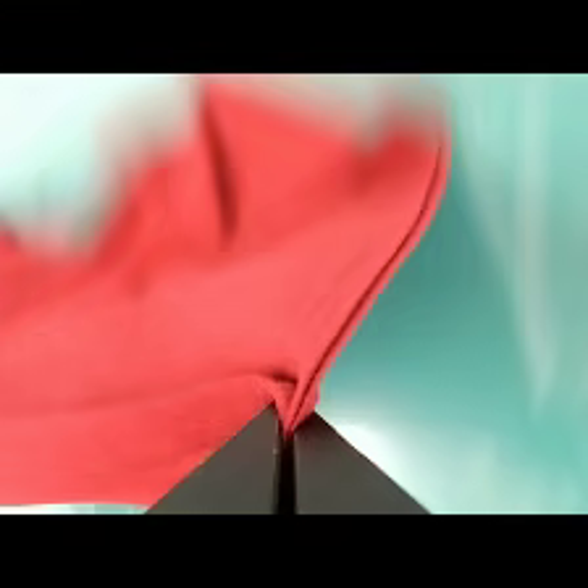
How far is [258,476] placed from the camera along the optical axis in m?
0.117

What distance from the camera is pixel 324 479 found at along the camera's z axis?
0.390 ft

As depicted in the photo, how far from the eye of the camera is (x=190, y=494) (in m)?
0.108

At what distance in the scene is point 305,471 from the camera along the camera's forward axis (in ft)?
0.406

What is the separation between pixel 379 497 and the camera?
111 millimetres

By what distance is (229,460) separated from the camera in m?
0.125

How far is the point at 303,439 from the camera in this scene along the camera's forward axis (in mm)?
139

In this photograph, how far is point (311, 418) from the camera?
0.152 m

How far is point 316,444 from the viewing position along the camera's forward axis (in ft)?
0.444
